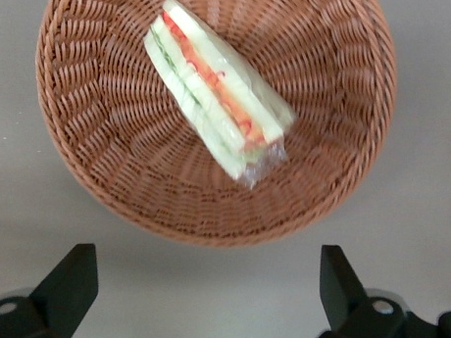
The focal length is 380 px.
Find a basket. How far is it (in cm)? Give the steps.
Position in the image: (111, 17)
Edge pixels: (36, 72), (395, 72)
Apparent span = 395 - 36 = 359 px
Actual span ≈ 28.4 cm
Distance from the camera = focal length * actual span / apparent span = 380 * 28.4 / 359 = 30.1 cm
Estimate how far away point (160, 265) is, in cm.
44.8
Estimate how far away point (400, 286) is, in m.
0.45
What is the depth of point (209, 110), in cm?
26.2
